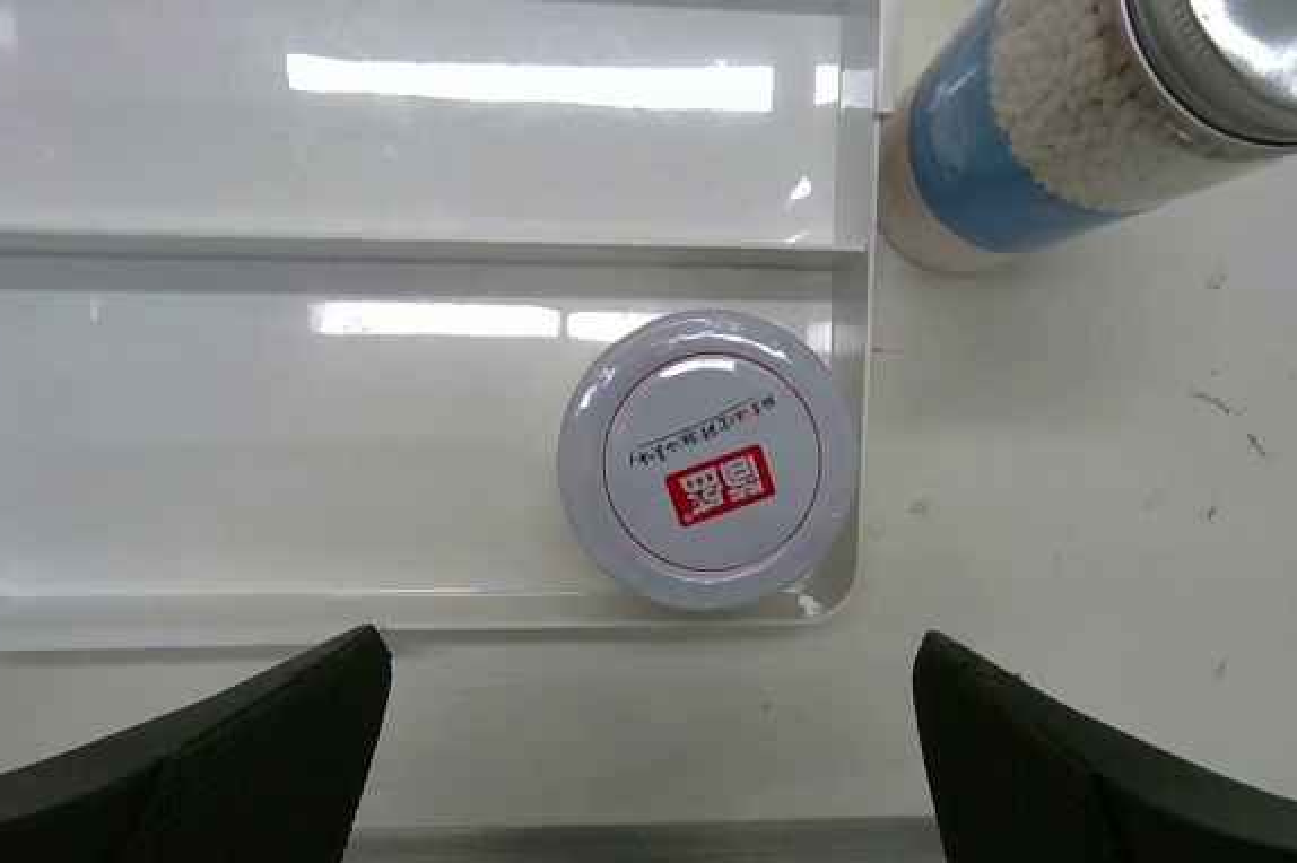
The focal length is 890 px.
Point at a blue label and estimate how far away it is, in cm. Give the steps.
Location: (975, 186)
Edge pixels: (935, 62), (1048, 245)
Apparent size = sqrt((1048 - 935)^2 + (245 - 62)^2) = 215 px
True size: about 5.1 cm
Distance from the camera = focal length * true size / apparent size = 890 * 5.1 / 215 = 21.1 cm
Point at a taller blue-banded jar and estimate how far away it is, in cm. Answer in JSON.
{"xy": [1060, 118], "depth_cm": 16.3}
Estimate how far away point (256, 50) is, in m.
0.242
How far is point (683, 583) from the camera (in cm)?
18.3
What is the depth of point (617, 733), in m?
0.291
